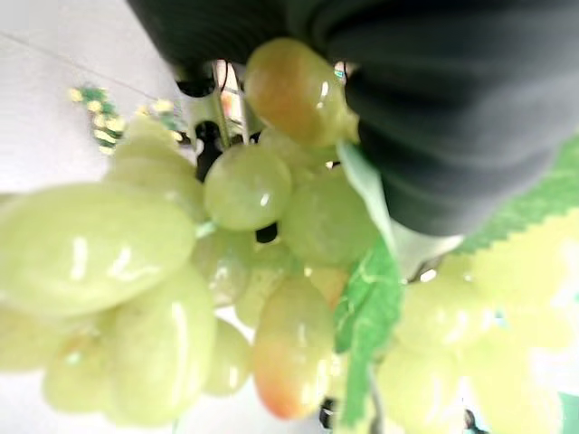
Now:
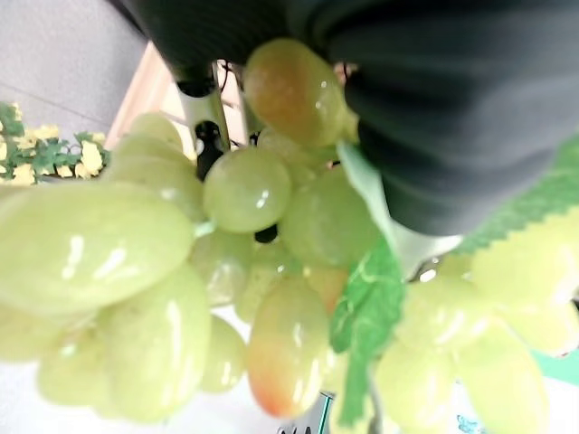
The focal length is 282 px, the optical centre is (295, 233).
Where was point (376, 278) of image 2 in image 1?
moved
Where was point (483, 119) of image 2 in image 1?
on the gripper
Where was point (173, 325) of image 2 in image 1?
moved
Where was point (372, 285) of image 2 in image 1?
moved
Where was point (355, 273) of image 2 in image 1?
moved
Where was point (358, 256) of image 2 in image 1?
moved
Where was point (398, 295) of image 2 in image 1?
moved
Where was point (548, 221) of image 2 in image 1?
moved
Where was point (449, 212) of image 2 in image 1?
on the gripper
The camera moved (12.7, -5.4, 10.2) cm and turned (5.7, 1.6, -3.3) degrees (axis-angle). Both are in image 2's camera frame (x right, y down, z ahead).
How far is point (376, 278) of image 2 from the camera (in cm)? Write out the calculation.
Same point in image 1: it moved, so can't triangulate
Estimated depth ≈ 8.6 cm
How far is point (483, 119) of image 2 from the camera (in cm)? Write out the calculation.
Same point in image 1: it moves with the camera, so can't triangulate
Estimated depth ≈ 5.2 cm
